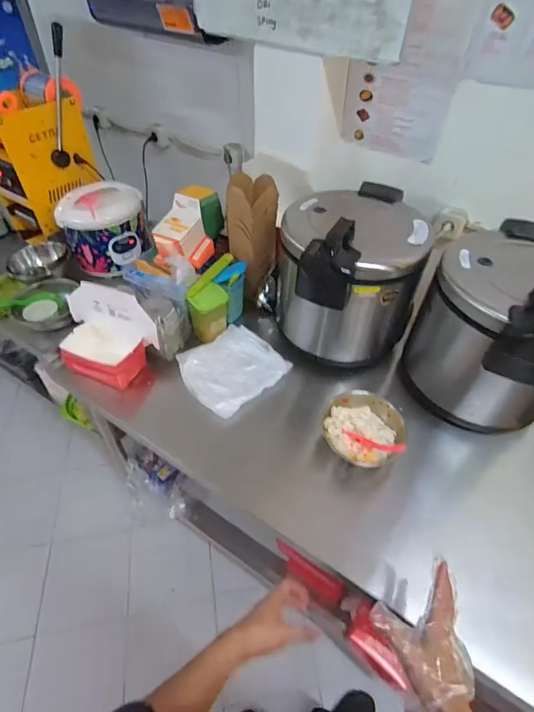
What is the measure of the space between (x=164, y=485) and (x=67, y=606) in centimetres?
51.8

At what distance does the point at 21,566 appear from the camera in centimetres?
143.3

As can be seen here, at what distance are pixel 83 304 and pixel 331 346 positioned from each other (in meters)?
0.693

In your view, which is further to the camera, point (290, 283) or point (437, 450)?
point (437, 450)

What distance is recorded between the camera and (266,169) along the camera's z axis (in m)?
1.165

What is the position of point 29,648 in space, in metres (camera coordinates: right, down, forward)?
(-0.784, 0.963, 1.276)

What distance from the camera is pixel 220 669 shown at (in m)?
0.479

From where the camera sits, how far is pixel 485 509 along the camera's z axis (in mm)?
1197

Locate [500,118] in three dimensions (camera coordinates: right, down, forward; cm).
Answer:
(58.3, -59.2, 96.5)

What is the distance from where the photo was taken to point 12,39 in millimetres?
1210

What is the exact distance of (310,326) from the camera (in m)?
1.070

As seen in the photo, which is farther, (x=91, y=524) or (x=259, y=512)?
(x=91, y=524)

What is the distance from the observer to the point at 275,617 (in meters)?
0.559

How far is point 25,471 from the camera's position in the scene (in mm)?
1649

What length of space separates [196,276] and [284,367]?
0.347 metres

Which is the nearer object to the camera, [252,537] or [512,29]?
[512,29]

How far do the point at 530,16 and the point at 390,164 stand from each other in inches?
16.82

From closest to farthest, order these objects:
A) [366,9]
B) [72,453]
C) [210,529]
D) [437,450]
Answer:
[366,9]
[437,450]
[210,529]
[72,453]

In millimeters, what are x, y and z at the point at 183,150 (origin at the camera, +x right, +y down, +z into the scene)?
(-359, -880, 1658)

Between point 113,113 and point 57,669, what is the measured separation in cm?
224.4

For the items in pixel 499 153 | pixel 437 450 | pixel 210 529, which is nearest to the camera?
pixel 499 153

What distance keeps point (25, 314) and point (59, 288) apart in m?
0.158

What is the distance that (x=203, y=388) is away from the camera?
40.18 inches
